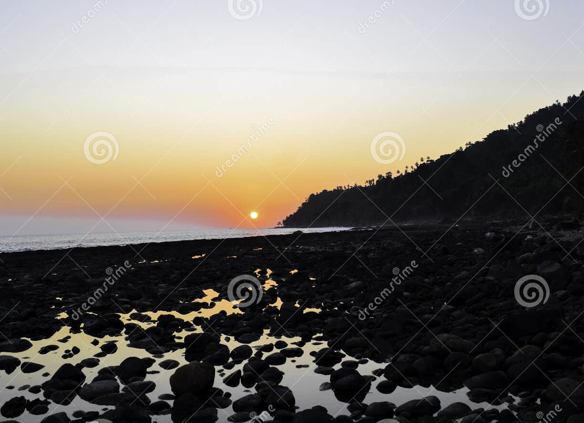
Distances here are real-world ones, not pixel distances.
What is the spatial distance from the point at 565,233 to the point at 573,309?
2019 cm

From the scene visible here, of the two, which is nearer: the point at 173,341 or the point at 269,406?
the point at 269,406

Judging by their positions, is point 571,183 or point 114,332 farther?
point 571,183

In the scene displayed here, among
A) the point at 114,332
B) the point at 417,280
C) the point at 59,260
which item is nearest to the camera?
the point at 114,332

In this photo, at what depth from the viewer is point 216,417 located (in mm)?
6214

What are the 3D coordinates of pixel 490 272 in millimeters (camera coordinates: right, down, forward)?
(6694, 2055, 15129)

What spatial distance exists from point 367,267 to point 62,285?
13115mm

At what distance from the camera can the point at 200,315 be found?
13.1 metres

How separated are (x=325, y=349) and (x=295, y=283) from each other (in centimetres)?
853

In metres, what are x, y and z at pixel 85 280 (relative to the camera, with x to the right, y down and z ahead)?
(-9.28, 3.13, 21.15)

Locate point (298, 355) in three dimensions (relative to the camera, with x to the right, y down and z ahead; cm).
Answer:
(13, 282, 890)

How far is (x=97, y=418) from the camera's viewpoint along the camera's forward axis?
20.1ft

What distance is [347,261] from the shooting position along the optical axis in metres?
23.3

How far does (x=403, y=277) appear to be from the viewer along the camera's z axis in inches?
636

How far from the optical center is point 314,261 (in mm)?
25637

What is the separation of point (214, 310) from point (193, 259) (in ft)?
60.7

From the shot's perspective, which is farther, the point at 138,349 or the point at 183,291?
the point at 183,291

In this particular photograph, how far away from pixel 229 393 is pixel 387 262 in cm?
1595

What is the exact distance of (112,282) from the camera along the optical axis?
67.3 ft

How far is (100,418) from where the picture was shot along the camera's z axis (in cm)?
603

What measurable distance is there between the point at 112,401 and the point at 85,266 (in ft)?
78.4

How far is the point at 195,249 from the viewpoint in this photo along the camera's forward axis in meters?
42.1

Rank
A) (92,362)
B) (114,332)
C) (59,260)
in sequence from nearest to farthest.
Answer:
(92,362), (114,332), (59,260)
